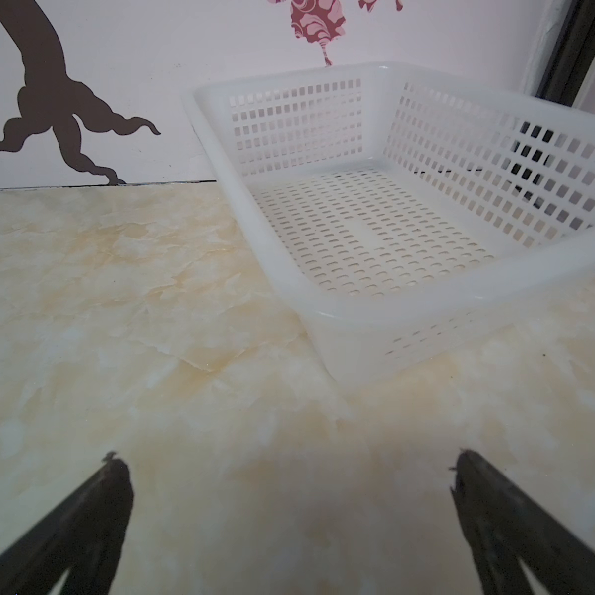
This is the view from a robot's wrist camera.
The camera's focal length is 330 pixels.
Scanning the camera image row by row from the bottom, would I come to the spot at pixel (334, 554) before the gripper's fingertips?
Yes.

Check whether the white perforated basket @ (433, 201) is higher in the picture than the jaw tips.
Yes.

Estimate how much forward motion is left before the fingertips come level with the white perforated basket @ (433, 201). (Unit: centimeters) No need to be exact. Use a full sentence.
In the pointing direction, the distance still to close between the jaws and the white perforated basket @ (433, 201) is 31 cm.

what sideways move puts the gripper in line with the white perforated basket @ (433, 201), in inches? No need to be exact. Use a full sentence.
The horizontal offset in the image from the tool tip to the white perforated basket @ (433, 201) is 6 in to the right.

